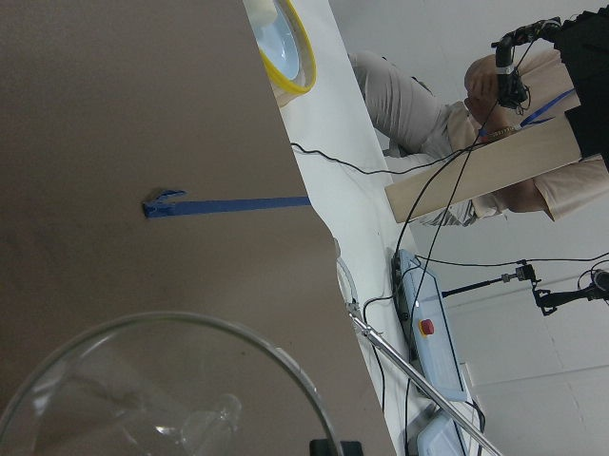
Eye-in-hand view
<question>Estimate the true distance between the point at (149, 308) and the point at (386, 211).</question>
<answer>79.7cm</answer>
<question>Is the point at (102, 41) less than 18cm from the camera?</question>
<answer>no</answer>
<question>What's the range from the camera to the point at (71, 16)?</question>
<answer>27.5cm</answer>
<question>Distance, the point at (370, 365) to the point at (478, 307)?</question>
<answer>171.4cm</answer>
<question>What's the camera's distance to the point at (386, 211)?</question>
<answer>99.7cm</answer>
